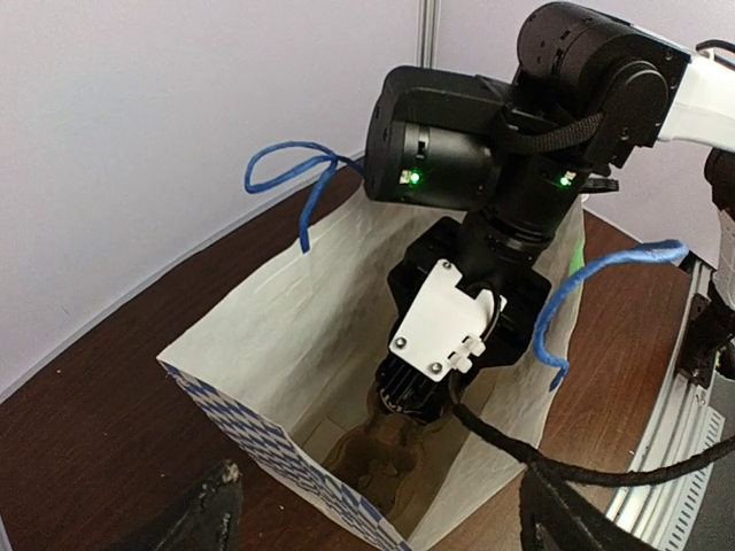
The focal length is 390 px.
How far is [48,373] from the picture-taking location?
44.7cm

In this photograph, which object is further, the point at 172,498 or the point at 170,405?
the point at 170,405

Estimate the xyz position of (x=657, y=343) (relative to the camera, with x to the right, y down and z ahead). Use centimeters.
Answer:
(43.4, 8.8, 48.7)

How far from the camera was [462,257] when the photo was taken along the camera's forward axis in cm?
24.4

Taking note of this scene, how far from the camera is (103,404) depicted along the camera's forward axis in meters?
0.424

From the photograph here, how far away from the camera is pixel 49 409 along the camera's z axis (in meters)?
0.409

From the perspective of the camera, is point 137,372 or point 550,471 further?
point 137,372

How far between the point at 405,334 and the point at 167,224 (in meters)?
0.517

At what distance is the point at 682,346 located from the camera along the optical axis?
18.69 inches

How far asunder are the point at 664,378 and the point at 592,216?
1.176 feet

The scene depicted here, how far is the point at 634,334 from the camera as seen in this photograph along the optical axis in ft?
1.639

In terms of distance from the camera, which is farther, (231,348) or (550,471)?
(231,348)

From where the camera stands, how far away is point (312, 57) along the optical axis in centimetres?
59.8

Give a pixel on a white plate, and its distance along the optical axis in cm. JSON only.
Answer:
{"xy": [442, 327], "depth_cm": 22.5}

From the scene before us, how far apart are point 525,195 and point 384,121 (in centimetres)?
8.4

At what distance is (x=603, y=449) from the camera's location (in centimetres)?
39.2

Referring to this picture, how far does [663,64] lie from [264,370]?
1.010 ft

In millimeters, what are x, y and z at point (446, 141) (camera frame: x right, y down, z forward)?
(32, -67, 167)
